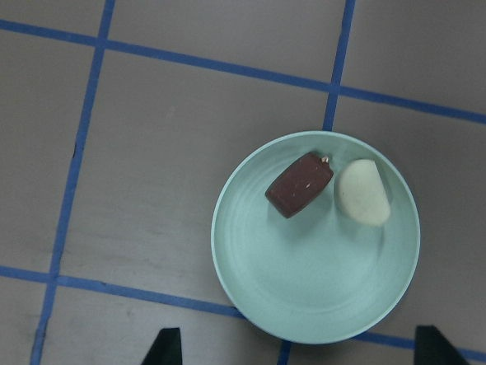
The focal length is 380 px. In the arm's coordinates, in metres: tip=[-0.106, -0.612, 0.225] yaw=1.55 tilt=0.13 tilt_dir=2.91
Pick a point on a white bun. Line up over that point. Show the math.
White bun: at (365, 192)
Where the gripper would land: (272, 261)
Error right in the image ≈ 0.084 m
Error up in the image ≈ 0.067 m
Image right, in the arm's axes = (cos(yaw), sin(yaw)) = (cos(1.55), sin(1.55)) = (0.021, 1.000)
Image up, in the arm's axes = (-sin(yaw), cos(yaw)) = (-1.000, 0.021)
Move = error right × image right + error up × image up = 0.084 × (0.021, 1.000) + 0.067 × (-1.000, 0.021) = (-0.065, 0.085) m
Goal = tip + move = (-0.106, -0.612) + (-0.065, 0.085) = (-0.171, -0.527) m
Length of the move = √((-0.065)² + 0.085²) = 0.107 m
Already lined up (within 0.02 m)? 0.107 ≥ 0.02, so no
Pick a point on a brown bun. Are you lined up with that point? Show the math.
Brown bun: at (300, 184)
Where the gripper would land: (272, 261)
Error right in the image ≈ 0.023 m
Error up in the image ≈ 0.075 m
Image right, in the arm's axes = (cos(yaw), sin(yaw)) = (cos(1.55), sin(1.55)) = (0.021, 1.000)
Image up, in the arm's axes = (-sin(yaw), cos(yaw)) = (-1.000, 0.021)
Move = error right × image right + error up × image up = 0.023 × (0.021, 1.000) + 0.075 × (-1.000, 0.021) = (-0.075, 0.025) m
Goal = tip + move = (-0.106, -0.612) + (-0.075, 0.025) = (-0.181, -0.587) m
Length of the move = √((-0.075)² + 0.025²) = 0.079 m
Lined up (within 0.02 m)? 0.079 ≥ 0.02, so no
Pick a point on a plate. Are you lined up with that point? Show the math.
Plate: at (321, 288)
Where the gripper would land: (272, 261)
Error right in the image ≈ 0.050 m
Error up in the image ≈ -0.029 m
Image right, in the arm's axes = (cos(yaw), sin(yaw)) = (cos(1.55), sin(1.55)) = (0.021, 1.000)
Image up, in the arm's axes = (-sin(yaw), cos(yaw)) = (-1.000, 0.021)
Move = error right × image right + error up × image up = 0.050 × (0.021, 1.000) + (-0.029) × (-1.000, 0.021) = (0.030, 0.049) m
Goal = tip + move = (-0.106, -0.612) + (0.030, 0.049) = (-0.076, -0.563) m
Length of the move = √(0.030² + 0.049²) = 0.057 m
Lined up (within 0.02 m)? 0.057 ≥ 0.02, so no
